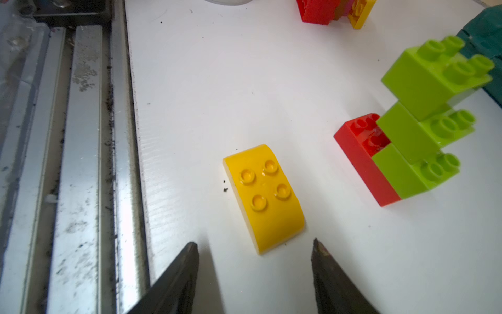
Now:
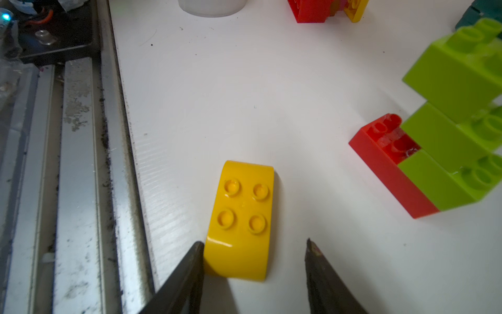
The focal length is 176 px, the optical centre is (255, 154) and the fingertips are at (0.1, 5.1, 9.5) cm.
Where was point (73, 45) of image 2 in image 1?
[85, 12]
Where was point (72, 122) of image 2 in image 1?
[80, 83]
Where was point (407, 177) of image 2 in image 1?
[378, 168]
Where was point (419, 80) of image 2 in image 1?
[394, 81]
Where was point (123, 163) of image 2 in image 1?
[125, 126]
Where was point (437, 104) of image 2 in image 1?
[406, 103]
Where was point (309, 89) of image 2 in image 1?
[304, 84]
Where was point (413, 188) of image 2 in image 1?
[382, 178]
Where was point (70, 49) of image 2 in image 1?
[82, 15]
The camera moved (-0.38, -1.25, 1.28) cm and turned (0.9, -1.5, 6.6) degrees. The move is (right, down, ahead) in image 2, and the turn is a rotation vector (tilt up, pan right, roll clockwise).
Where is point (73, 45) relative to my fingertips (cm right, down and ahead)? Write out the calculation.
In image 1: (85, 12)
Lens distortion: small
Corrected for the turn = (85, 12) rotated by (-0.9, 1.5, -6.6) degrees = (81, 39)
Parallax in x = 81 - 73 = 8 px, too small to triangulate
Depth by eye ~ 17.0 cm
Right of the camera ~ -17.7 cm
Down from the camera ~ -9.8 cm
From the fingertips = (right, down, depth) - fingertips = (-17.7, -9.8, 17.0) - (0.1, 5.1, 9.5) = (-17.8, -14.9, 7.5) cm
Would closing now pinch that exact spot? no
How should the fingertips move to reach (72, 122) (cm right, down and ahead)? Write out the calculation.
In image 1: (80, 83)
Lens distortion: small, but non-square pixels can throw off triangulation
Depth by eye ~ 13.8 cm
Right of the camera ~ -14.4 cm
Down from the camera ~ -2.3 cm
From the fingertips = (right, down, depth) - fingertips = (-14.4, -2.3, 13.8) - (0.1, 5.1, 9.5) = (-14.5, -7.4, 4.3) cm
Would closing now pinch that exact spot? no
